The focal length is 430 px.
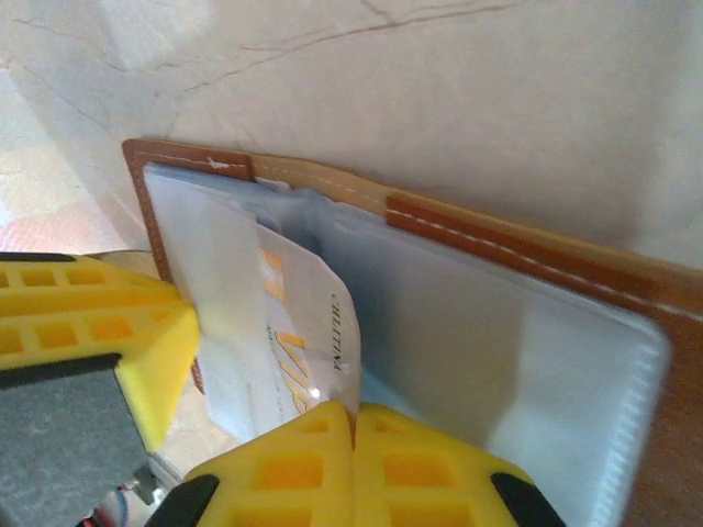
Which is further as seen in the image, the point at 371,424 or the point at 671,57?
the point at 371,424

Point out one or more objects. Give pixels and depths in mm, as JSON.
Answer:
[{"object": "pale whitish credit card", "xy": [290, 329], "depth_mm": 100}]

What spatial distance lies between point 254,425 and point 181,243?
0.205 ft

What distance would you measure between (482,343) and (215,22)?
0.09m

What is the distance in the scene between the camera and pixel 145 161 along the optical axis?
0.13m

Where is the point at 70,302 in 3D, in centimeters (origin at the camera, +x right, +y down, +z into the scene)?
(-7.7, 1.1, 12.0)

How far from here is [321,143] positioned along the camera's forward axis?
0.09m

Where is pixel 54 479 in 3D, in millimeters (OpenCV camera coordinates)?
(-69, 51, 101)

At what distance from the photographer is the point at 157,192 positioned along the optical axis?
0.12m

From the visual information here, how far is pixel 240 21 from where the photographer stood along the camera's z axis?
0.09 metres

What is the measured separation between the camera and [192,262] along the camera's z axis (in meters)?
0.12

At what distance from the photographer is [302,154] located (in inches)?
3.69

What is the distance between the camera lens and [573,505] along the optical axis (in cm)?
7.5

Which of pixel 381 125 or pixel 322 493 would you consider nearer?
pixel 322 493

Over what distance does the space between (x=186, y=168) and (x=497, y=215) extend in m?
0.08

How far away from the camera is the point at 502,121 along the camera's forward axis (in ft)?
0.21

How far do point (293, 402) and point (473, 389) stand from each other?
2.09 inches
